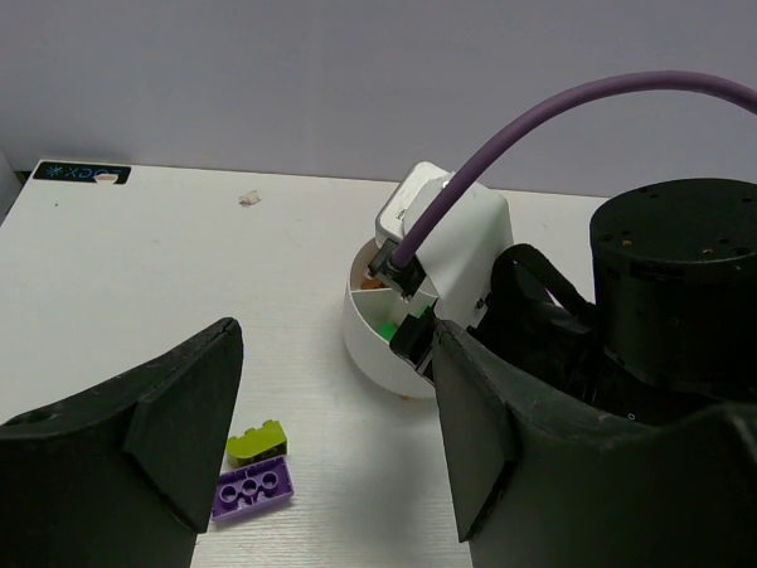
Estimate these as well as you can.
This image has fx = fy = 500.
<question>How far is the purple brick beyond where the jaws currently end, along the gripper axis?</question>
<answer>3.3 cm</answer>
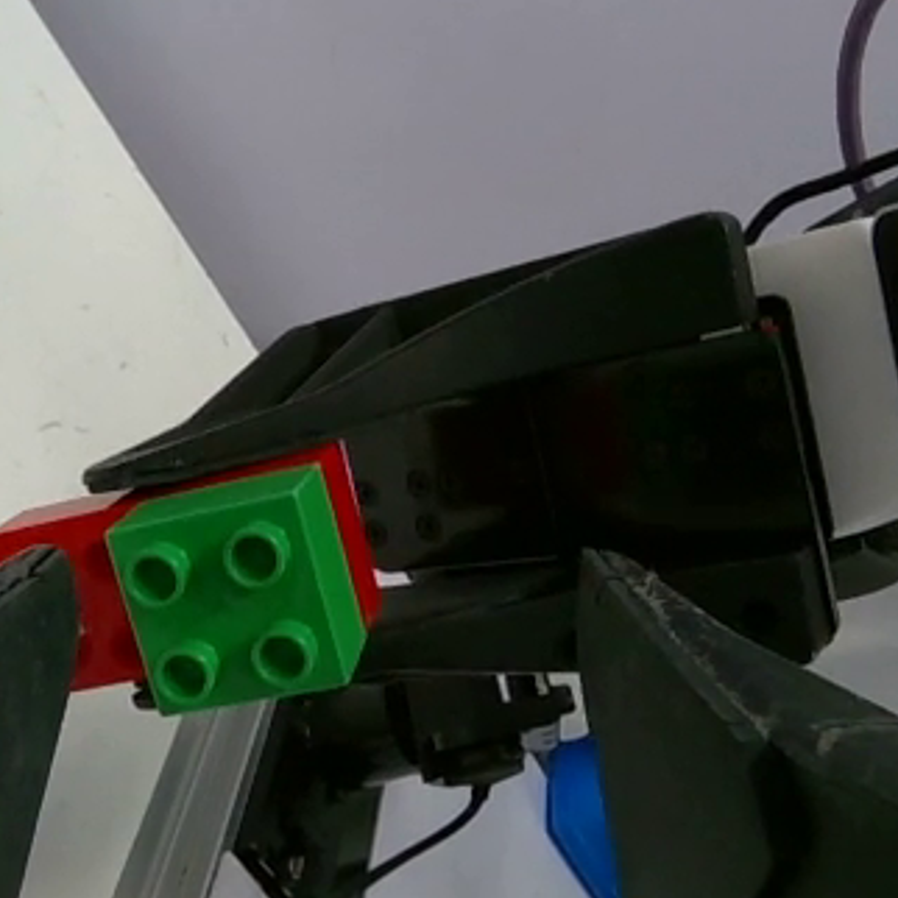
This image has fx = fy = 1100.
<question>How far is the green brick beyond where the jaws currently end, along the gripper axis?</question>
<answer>0.6 cm</answer>
